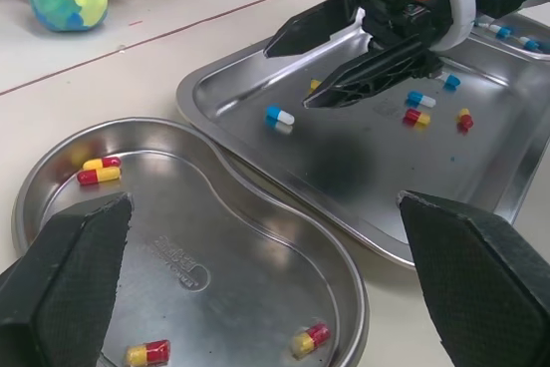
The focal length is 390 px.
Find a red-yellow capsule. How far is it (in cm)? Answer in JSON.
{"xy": [88, 178], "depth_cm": 21.5}
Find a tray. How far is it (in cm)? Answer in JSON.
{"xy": [227, 270], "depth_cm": 18.8}
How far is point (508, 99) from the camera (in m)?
0.334
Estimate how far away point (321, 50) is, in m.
0.364
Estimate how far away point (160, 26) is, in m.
0.365
